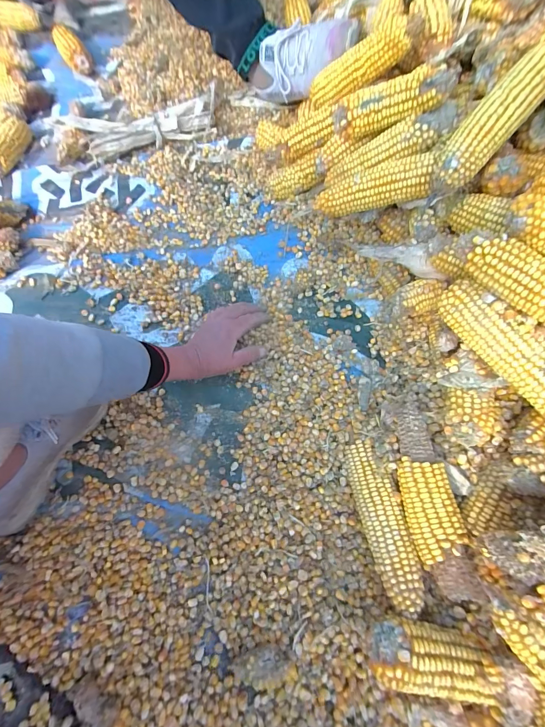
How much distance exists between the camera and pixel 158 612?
393mm

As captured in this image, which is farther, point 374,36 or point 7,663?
point 374,36

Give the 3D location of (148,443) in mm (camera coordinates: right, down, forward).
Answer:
(-169, 110, 474)

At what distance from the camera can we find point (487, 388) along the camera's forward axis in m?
0.376

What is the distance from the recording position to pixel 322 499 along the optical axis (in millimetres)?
441

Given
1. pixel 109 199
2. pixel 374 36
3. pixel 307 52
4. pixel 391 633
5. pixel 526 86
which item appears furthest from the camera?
pixel 109 199

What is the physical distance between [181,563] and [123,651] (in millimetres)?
95

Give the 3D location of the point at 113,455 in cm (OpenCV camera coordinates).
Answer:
(-21.5, 12.4, 46.9)

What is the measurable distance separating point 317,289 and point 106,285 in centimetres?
35.2

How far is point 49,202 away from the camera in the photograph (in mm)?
650

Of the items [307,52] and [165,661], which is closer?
[165,661]

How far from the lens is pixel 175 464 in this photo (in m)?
0.465

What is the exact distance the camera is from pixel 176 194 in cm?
63.1

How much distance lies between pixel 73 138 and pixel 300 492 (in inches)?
29.51

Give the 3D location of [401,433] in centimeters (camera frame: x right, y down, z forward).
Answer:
(14.5, 8.0, 39.2)

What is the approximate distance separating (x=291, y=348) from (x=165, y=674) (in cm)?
39.7

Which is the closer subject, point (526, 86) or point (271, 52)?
point (526, 86)

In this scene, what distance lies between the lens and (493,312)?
335 millimetres

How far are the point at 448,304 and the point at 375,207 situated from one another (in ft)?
0.583

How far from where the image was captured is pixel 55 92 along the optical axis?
0.753 meters

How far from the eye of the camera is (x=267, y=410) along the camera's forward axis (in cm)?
48.3

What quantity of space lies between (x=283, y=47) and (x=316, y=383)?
0.553 m

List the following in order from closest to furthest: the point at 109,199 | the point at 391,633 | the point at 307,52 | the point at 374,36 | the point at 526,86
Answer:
1. the point at 391,633
2. the point at 526,86
3. the point at 374,36
4. the point at 307,52
5. the point at 109,199
